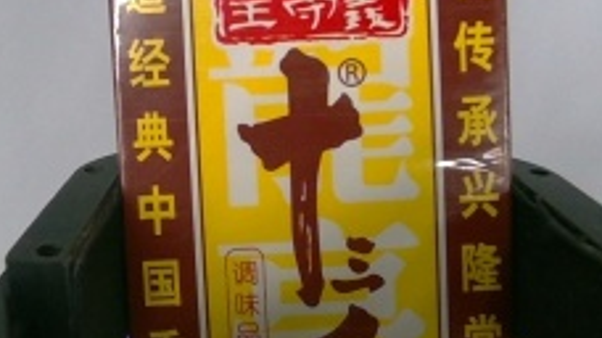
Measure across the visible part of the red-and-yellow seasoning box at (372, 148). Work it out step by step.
Actual span ≈ 5.2 cm
Endpoints: (121, 159), (509, 143)
Span in pixels = √((509 − 121)² + (159 − 143)²) = 388 px
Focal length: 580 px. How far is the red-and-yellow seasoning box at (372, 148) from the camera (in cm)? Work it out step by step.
Depth = focal length × actual span ÷ span in pixels = 580 × 5.2 ÷ 388 = 7.8 cm
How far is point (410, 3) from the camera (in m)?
0.08
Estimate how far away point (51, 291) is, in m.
0.06
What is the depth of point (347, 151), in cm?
7.6
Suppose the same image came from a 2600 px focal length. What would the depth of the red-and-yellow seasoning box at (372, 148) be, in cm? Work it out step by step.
Depth = focal length × actual span ÷ span in pixels = 2600 × 5.2 ÷ 388 = 34.8 cm
